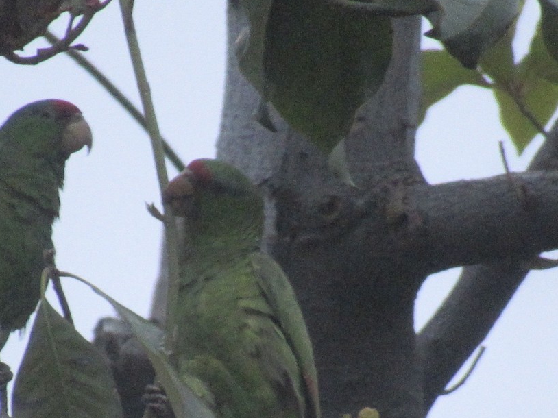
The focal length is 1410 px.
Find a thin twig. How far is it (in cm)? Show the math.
Location: (116, 96)
Edges: (47, 31), (184, 165)
Size in pixels = sqrt((184 - 47)**2 + (165 - 31)**2) = 192 px
Actual size ~ 14.4 cm
Distance from the camera = focal length * actual size / size in pixels = 1410 * 14.4 / 192 = 105.8 cm
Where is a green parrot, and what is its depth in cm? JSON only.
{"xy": [242, 323], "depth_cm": 100.2}
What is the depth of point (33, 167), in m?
1.210
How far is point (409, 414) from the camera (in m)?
0.993
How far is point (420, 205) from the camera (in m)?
0.939
